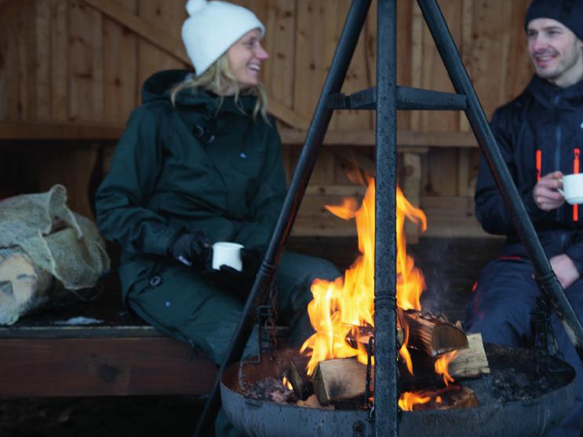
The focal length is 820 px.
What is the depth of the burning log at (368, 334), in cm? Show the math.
Edge pixels: (345, 337), (405, 337)
Physical span ≈ 16.3 cm
Apparent span = 405 - 345 = 60 px
Distance from the camera = focal length · physical span / apparent span = 820 · 16.3 / 60 = 222.8 cm
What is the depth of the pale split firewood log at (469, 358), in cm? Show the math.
Edge pixels: (469, 333), (469, 378)
Physical span ≈ 12.1 cm
Apparent span = 378 - 333 = 45 px
Distance from the camera = focal length · physical span / apparent span = 820 · 12.1 / 45 = 220.5 cm
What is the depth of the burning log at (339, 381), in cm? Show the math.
Edge pixels: (312, 381), (367, 381)
Physical span ≈ 14.1 cm
Apparent span = 367 - 312 = 55 px
Distance from the camera = focal length · physical span / apparent span = 820 · 14.1 / 55 = 210.2 cm
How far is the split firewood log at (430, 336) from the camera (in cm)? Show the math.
Edge pixels: (401, 324), (467, 347)
Physical span ≈ 18.2 cm
Apparent span = √((467 - 401)² + (347 - 324)²) = 70 px
Distance from the camera = focal length · physical span / apparent span = 820 · 18.2 / 70 = 213.2 cm
